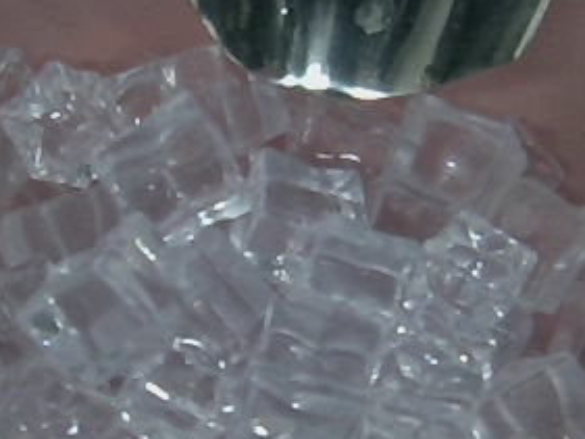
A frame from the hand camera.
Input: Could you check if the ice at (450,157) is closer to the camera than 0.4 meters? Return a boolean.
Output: True
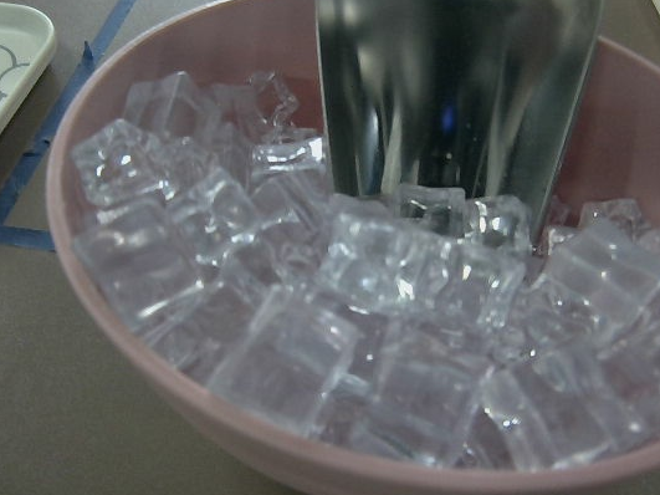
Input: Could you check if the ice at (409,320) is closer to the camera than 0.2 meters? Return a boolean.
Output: True
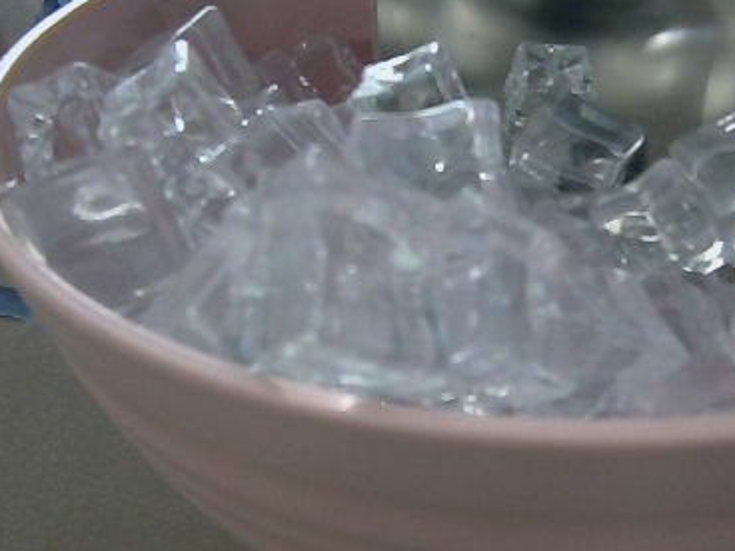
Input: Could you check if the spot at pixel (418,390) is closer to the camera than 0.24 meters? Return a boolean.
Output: True
